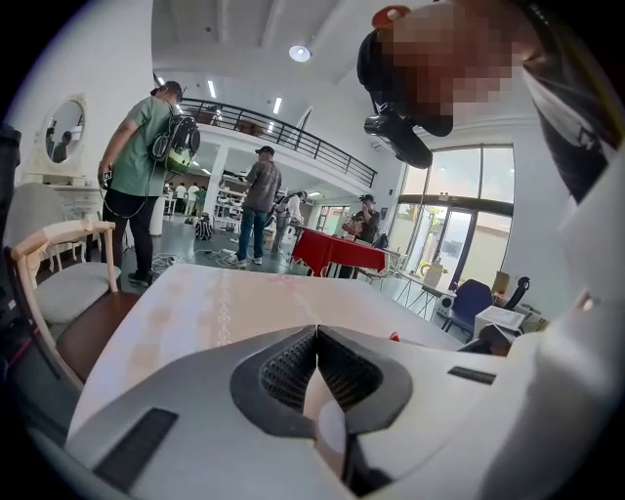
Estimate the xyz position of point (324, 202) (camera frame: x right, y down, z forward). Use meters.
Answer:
(0.479, -2.477, 7.075)

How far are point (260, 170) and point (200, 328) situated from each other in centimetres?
197.6

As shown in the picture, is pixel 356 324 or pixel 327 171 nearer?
pixel 356 324

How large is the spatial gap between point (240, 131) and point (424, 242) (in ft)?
20.651

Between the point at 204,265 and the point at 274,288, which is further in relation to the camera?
the point at 204,265

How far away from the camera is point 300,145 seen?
410.2 cm

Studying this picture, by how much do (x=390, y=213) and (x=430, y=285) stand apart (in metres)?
4.171

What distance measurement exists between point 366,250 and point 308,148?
4.381 m

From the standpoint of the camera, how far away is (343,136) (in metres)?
4.429

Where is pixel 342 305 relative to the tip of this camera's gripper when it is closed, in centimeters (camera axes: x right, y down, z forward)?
(5.8, 7.3, 23.5)

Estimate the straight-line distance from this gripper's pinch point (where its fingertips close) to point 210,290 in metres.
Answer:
0.249

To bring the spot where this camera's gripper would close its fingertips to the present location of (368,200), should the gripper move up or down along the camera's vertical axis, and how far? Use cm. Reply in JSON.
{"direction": "up", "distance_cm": 84.5}

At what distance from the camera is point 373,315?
1.084 feet

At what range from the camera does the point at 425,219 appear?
3.730 metres

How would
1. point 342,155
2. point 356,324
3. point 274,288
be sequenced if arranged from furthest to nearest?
1. point 342,155
2. point 274,288
3. point 356,324

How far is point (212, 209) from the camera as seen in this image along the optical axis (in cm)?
322.8

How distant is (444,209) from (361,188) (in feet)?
8.906

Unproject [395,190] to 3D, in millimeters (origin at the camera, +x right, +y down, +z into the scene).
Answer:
(2622, -2037, 4322)

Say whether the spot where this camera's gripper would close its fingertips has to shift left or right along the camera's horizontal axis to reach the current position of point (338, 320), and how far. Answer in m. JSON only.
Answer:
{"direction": "right", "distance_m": 0.039}

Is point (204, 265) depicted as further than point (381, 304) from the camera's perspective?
Yes

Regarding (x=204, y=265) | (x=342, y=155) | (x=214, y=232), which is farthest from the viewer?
(x=342, y=155)

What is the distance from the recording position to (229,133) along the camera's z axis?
2.880m

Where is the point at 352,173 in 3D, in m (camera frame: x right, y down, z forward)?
(1.299, -2.796, 4.764)

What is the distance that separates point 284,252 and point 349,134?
15.799 ft

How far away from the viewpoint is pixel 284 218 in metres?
2.773

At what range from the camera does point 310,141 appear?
155.04 inches

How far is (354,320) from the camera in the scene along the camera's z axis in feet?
0.961
